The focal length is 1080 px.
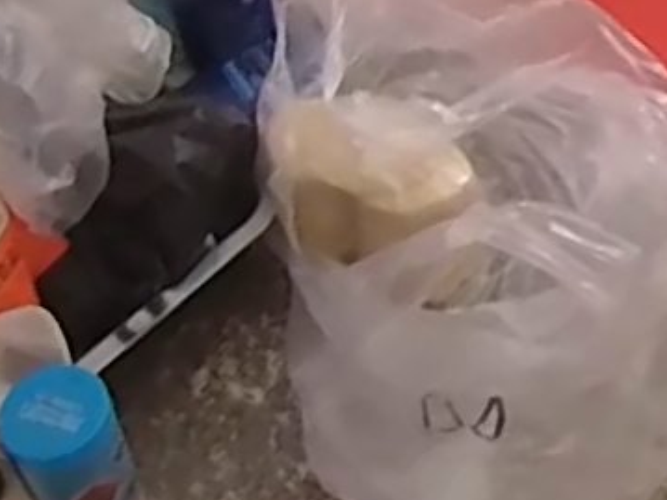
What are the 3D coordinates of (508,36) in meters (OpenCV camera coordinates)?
(0.102, -0.124, 0.628)

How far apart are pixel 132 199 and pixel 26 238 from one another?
60mm

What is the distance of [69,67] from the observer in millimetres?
513

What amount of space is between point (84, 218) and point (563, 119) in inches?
11.54

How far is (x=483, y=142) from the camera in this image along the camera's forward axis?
676 millimetres

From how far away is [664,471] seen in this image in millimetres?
514

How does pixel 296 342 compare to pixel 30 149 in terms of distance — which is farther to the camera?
pixel 296 342

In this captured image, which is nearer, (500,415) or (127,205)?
(500,415)

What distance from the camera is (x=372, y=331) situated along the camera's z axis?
45.8 cm

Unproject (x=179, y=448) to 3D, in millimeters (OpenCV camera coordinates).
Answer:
(-80, 103, 562)

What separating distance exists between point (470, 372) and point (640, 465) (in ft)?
0.34

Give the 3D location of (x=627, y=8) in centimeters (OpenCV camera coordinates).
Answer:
(33.6, -27.6, 123.6)

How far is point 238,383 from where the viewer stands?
0.58 meters

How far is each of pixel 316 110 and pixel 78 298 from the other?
16.2 centimetres

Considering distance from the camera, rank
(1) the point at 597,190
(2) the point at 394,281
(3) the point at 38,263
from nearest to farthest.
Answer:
(2) the point at 394,281
(3) the point at 38,263
(1) the point at 597,190

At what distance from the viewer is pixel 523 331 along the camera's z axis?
46.8cm

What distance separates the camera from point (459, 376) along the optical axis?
0.47 m

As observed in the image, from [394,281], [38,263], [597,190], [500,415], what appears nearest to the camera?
[394,281]

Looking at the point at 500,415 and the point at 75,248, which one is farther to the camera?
the point at 75,248

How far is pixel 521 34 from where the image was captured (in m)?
0.62

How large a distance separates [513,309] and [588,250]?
6.8 cm

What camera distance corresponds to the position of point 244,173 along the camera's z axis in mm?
595

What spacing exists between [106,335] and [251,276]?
0.11m
